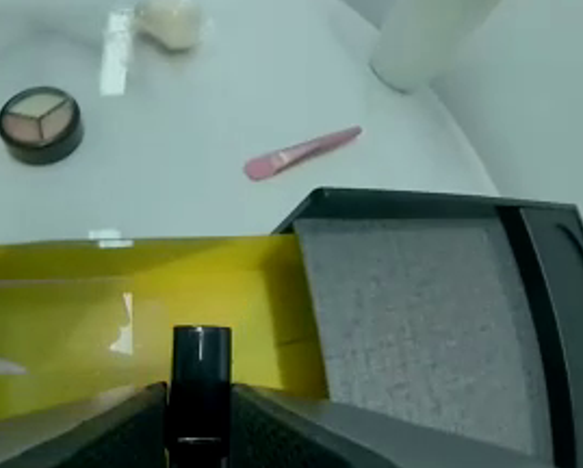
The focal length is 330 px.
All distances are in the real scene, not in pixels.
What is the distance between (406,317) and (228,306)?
0.083m

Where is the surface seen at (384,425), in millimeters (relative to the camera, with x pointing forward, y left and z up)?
(77, -25, -47)

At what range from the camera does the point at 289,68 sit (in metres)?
0.274

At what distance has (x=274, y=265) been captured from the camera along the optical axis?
0.567 feet

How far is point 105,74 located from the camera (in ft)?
0.626

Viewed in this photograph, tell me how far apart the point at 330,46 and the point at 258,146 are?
0.580 feet

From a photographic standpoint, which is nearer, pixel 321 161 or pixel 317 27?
pixel 321 161

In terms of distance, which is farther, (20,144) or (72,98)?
(72,98)

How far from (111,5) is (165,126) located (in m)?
0.153

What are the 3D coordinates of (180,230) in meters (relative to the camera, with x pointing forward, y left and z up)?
(0.174, 0.061, 0.002)

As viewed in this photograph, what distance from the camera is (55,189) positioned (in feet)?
0.484

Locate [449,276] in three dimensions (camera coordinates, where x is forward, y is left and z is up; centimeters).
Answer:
(15.8, -7.7, -2.0)

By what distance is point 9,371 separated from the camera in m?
0.103

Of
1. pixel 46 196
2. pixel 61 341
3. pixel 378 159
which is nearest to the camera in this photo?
pixel 61 341

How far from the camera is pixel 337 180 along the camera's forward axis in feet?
0.790

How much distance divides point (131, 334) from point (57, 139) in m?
0.116

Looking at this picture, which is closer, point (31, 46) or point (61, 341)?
point (61, 341)

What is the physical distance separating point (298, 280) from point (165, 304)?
0.074m

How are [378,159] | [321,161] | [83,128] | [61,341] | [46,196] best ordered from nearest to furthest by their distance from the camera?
[61,341], [46,196], [83,128], [321,161], [378,159]

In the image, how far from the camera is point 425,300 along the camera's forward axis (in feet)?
0.478

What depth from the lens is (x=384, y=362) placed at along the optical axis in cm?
12.5

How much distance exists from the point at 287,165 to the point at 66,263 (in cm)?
15.4

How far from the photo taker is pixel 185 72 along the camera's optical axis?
0.222m
